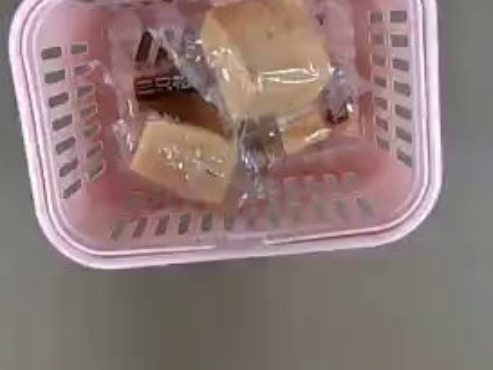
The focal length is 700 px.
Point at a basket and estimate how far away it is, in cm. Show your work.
Location: (228, 228)
Endpoints: (22, 131), (439, 85)
Size in the image = √((439 - 22)² + (131 - 85)²) = 420 px
Physical size ≈ 27.7 cm
Depth = focal length · physical size / size in the image = 700 · 27.7 / 420 = 46.2 cm
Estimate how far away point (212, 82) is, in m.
0.507
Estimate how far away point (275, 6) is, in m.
0.491
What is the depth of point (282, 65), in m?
0.482
